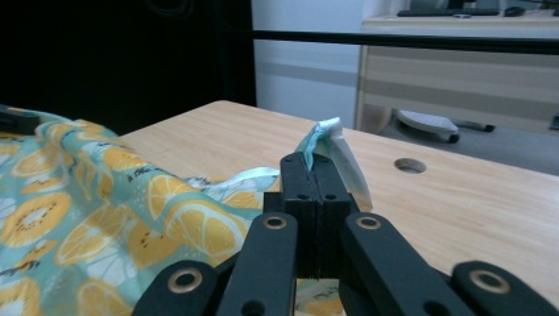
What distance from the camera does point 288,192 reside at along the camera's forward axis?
0.09 m

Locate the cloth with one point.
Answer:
(92,198)

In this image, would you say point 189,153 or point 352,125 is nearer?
point 189,153

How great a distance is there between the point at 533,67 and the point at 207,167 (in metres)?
1.28

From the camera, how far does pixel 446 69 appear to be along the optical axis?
4.132ft

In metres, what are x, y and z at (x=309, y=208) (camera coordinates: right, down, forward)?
(0.009, 0.014, 0.082)

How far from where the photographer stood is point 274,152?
0.53 meters

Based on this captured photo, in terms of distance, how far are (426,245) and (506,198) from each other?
164mm

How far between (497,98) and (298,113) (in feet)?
3.24

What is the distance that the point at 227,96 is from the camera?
1.74 metres

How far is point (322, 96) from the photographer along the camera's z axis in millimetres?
1642

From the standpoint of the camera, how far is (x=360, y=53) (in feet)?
4.74

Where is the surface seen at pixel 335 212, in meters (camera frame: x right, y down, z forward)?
(0.016, 0.015, 0.081)

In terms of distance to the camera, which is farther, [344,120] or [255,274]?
[344,120]

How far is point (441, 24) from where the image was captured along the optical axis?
1.19m

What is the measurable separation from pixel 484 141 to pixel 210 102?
1659 mm

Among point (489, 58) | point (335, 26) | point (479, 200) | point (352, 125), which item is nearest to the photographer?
point (479, 200)

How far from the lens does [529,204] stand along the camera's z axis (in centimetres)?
37.1
